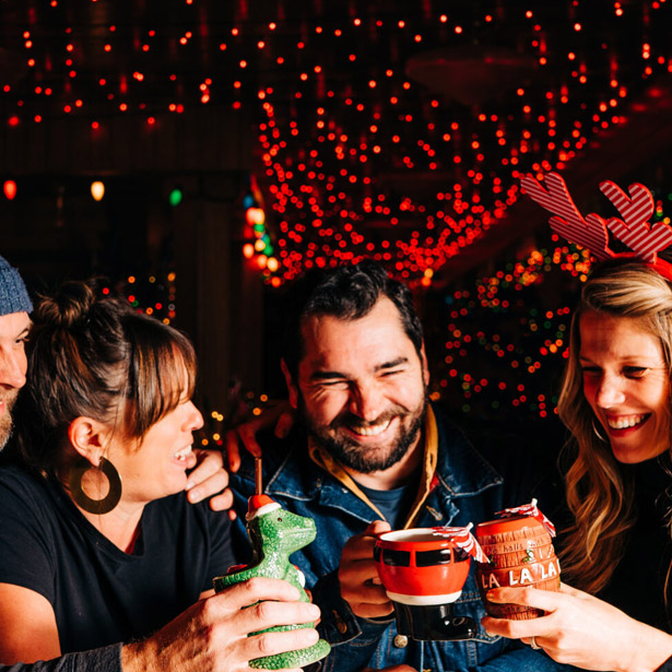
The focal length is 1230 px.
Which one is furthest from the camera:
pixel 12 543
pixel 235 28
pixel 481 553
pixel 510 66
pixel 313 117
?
pixel 313 117

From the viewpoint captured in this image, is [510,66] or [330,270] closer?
[330,270]

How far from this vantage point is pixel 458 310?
267 inches

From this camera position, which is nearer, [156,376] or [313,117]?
[156,376]

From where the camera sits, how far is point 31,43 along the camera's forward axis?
6415 mm

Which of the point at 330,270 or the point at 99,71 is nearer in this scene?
the point at 330,270

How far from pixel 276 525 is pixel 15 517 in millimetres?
672

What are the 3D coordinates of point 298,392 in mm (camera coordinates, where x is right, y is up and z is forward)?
(-77, -117, 2514)

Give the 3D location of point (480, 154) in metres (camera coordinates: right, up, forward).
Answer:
(0.94, 1.18, 8.07)

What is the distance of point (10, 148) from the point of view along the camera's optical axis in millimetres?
7765

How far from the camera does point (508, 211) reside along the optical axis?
945 centimetres

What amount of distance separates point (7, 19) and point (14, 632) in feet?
15.4

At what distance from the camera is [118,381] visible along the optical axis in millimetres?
2217

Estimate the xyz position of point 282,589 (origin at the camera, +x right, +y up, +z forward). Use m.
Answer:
(-0.07, -0.34, 1.65)

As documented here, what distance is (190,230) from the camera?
8.02 meters

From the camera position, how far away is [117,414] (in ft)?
7.28

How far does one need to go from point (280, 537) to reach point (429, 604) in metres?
0.22

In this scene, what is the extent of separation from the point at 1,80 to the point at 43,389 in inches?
136

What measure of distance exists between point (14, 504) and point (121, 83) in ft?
17.8

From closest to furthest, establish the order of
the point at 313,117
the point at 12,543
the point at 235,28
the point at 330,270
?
the point at 12,543, the point at 330,270, the point at 235,28, the point at 313,117

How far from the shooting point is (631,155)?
820 cm

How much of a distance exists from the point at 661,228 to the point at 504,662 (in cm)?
85

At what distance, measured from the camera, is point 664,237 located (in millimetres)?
2217
